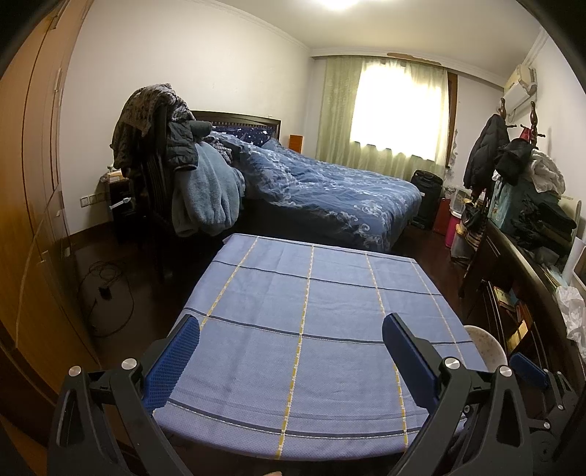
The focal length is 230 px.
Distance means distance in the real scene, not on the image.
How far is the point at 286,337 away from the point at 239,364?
90 mm

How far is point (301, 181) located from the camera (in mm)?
1114

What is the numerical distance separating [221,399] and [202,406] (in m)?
0.027

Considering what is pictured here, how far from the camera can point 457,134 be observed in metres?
2.150

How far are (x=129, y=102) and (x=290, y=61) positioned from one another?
3079 mm

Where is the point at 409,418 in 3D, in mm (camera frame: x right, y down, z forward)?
(163, 226, 207)

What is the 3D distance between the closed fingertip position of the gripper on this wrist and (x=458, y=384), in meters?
0.100

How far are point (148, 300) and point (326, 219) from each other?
98.0cm

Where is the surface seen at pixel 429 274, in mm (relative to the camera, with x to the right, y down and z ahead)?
(1170, 191, 1602)

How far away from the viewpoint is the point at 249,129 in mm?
2254

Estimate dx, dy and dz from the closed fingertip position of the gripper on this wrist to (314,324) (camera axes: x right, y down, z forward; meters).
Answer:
(0.044, 0.090, 0.237)

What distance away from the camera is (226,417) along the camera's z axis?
20.5 cm

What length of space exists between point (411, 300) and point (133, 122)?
109.9 cm

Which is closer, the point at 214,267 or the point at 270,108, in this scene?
the point at 214,267

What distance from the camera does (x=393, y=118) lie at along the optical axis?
261.6 cm

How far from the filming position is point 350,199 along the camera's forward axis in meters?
0.925

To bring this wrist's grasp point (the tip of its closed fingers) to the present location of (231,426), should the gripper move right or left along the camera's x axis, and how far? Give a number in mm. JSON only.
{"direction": "left", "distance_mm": 67}

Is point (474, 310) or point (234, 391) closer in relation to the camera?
point (234, 391)

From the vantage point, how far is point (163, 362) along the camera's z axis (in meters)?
0.071

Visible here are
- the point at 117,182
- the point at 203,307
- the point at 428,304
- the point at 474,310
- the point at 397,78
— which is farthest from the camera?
the point at 397,78

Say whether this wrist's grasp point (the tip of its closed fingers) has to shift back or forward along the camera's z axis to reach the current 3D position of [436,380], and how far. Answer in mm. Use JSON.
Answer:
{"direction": "back", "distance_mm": 73}

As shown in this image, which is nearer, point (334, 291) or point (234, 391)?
point (234, 391)

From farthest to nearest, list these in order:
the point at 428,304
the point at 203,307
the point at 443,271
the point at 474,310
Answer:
the point at 443,271
the point at 474,310
the point at 428,304
the point at 203,307

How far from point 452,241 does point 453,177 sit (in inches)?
39.93

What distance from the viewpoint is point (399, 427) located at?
7.76 inches

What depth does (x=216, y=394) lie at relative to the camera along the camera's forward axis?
230mm

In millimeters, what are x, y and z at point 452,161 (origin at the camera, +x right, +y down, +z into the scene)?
(2295, -1259, 2336)
